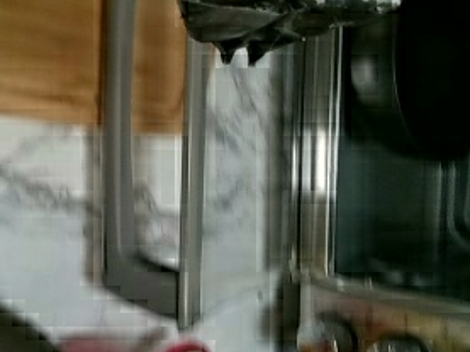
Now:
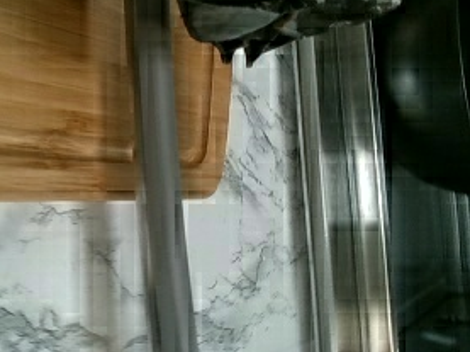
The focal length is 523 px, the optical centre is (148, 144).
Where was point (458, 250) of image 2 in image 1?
[442, 213]
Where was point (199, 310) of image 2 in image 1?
[177, 213]
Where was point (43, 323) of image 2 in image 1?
[60, 193]
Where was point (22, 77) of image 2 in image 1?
[52, 48]
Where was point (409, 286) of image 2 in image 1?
[374, 230]
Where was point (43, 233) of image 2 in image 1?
[64, 142]
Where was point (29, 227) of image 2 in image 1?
[56, 137]
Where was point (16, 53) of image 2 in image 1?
[49, 34]
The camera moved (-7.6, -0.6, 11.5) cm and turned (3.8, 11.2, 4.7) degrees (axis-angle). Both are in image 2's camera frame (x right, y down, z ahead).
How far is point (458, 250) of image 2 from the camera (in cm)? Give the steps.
Match in image 1: (442, 213)
Lens distortion: small
Without the rotation = (442, 213) rotated by (-3.8, -11.2, -4.7) degrees = (327, 223)
Parallax in x = 327 − 458 = -131 px
Pixels from centre = 327 − 148 = 179 px
Depth = (focal length × move right − pixels from centre × move ahead) ÷ parallax = (523 × (-7.6) − 179 × 11.5) ÷ (-131) = (-3974.8 − 2058.5) ÷ (-131) = -6033.3 ÷ (-131) = 46.1 cm
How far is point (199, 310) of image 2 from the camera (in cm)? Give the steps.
Match in image 1: (177, 213)
Lens distortion: small
Without the rotation = (177, 213) rotated by (-3.8, -11.2, -4.7) degrees = (81, 251)
Parallax in x = 81 − 199 = -118 px
Pixels from centre = 81 − 148 = -67 px
Depth = (focal length × move right − pixels from centre × move ahead) ÷ parallax = (523 × (-7.6) − (-67) × 11.5) ÷ (-118) = (-3974.8 − (-770.5)) ÷ (-118) = -3204.3 ÷ (-118) = 27.2 cm
